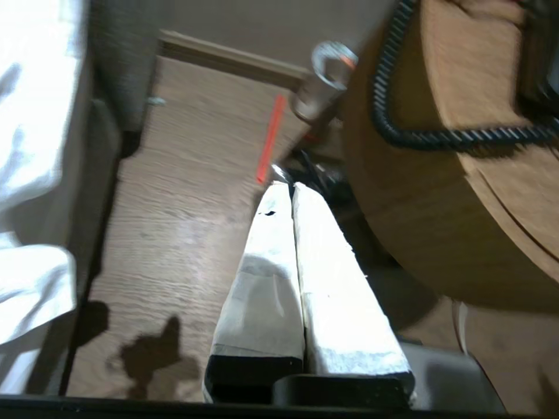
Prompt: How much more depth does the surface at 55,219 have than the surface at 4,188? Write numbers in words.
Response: One hundred forty-nine millimetres

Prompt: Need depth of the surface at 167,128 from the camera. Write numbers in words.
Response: Eight hundred thirty-seven millimetres

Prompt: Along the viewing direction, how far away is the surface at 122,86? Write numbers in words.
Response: Five hundred twenty-four millimetres

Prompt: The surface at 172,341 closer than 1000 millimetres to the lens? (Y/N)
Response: Y

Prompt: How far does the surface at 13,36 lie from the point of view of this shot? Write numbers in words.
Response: Two hundred fifty-seven millimetres

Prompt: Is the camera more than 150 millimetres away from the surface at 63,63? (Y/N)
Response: Y

